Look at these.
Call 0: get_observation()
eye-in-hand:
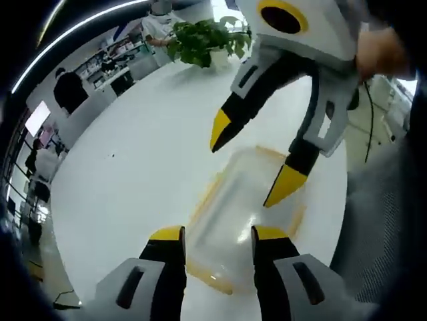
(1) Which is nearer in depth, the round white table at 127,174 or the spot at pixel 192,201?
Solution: The spot at pixel 192,201.
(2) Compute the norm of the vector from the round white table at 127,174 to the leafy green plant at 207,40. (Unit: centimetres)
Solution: 56 centimeters.
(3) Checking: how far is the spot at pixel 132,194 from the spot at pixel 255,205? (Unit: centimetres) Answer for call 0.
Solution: 26 centimeters.
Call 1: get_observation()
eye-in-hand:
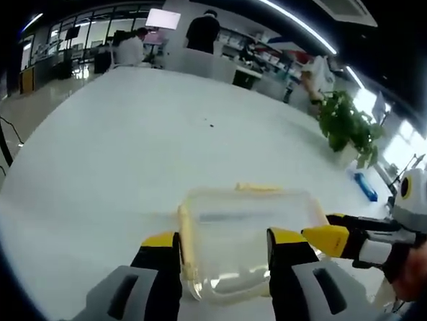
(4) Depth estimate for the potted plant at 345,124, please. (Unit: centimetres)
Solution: 41 centimeters.
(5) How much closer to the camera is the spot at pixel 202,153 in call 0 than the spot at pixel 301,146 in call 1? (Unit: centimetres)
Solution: 18 centimeters.
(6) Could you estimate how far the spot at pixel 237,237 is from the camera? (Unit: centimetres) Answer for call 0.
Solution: 19 centimeters.
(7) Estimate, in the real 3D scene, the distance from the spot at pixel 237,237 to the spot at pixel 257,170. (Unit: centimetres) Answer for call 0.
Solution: 13 centimeters.
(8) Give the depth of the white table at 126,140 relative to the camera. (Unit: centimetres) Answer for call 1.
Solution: 26 centimeters.
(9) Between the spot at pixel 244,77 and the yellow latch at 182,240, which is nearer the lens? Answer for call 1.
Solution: The yellow latch at 182,240.
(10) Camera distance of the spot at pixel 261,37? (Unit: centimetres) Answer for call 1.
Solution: 343 centimeters.
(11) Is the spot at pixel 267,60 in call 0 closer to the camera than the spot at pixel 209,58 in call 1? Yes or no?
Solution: Yes.
